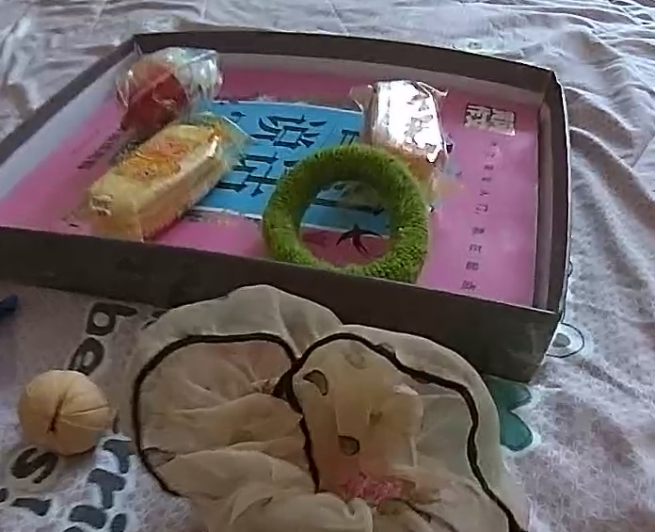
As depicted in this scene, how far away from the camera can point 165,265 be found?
225 mm

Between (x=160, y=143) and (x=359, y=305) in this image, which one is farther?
(x=160, y=143)

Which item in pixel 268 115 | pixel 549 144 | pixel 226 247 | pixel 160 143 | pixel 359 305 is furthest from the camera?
pixel 268 115

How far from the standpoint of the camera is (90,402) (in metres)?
0.181

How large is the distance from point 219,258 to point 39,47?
443 millimetres

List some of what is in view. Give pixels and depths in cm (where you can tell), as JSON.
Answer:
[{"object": "shallow grey box", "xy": [234, 276]}, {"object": "green ring", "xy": [346, 213]}, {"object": "yellow snack pack", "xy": [163, 180], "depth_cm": 26.1}, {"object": "cream gauze scrunchie", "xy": [323, 467], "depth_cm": 14.6}]

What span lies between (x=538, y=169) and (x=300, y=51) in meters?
0.187

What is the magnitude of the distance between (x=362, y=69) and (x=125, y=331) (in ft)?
0.821

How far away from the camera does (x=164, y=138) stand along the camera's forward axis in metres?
0.288

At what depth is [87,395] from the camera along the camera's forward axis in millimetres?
181

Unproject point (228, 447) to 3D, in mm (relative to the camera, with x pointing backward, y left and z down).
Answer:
(-136, 25, 44)

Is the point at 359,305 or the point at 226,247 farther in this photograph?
the point at 226,247

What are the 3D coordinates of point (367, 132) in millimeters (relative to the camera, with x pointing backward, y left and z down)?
(-286, -20, -68)

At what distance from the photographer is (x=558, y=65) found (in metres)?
0.406

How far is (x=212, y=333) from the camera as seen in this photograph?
0.148 m

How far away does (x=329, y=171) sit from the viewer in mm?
259

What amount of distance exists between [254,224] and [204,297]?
5.4 cm

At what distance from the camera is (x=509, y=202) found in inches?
11.10
